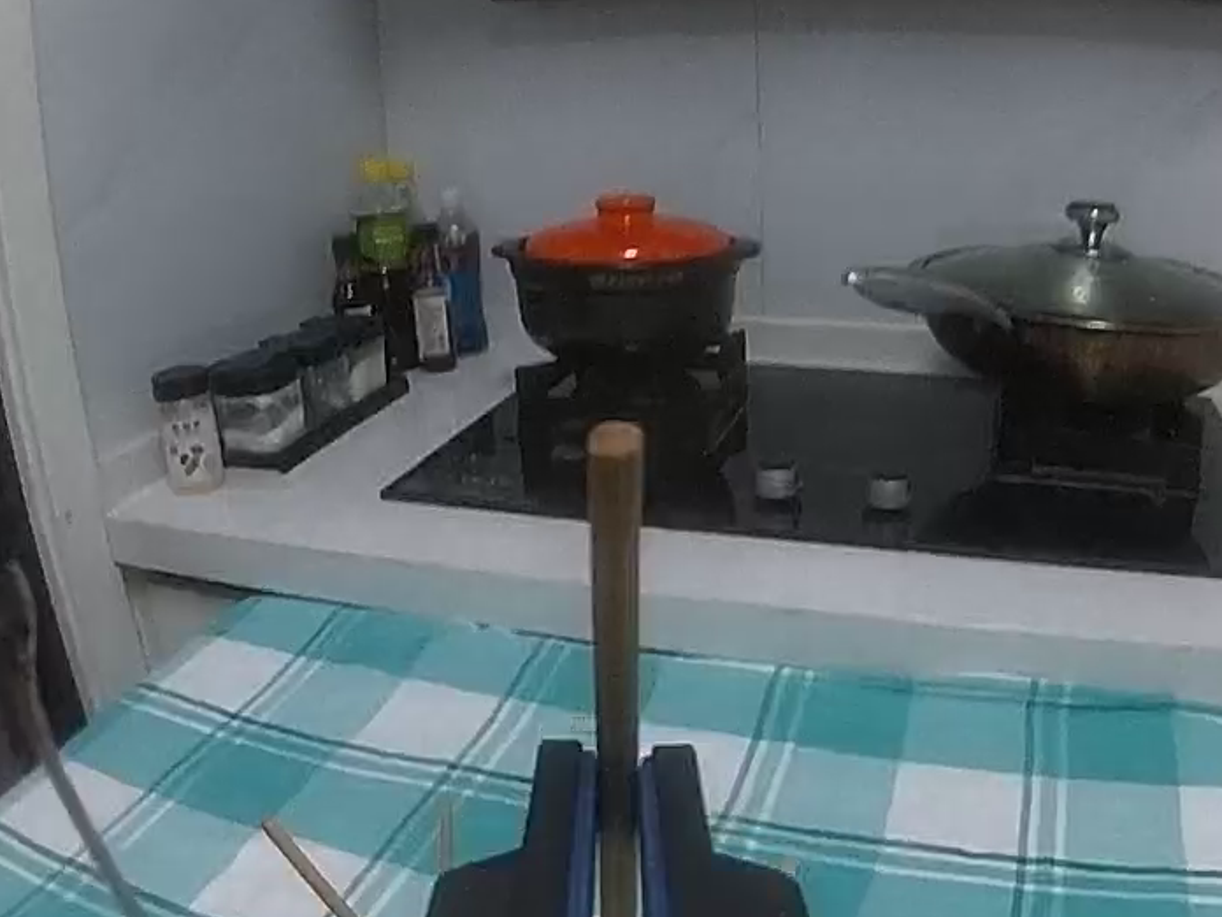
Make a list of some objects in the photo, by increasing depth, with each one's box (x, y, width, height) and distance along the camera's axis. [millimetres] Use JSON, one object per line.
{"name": "spice jar", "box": [151, 364, 74, 130], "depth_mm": 916}
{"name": "black pot with orange lid", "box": [495, 191, 265, 169], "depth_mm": 918}
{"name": "spice jar", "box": [209, 344, 98, 120], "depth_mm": 967}
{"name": "spice jar", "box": [288, 316, 67, 111], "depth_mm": 1045}
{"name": "spice jar", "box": [339, 311, 51, 93], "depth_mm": 1133}

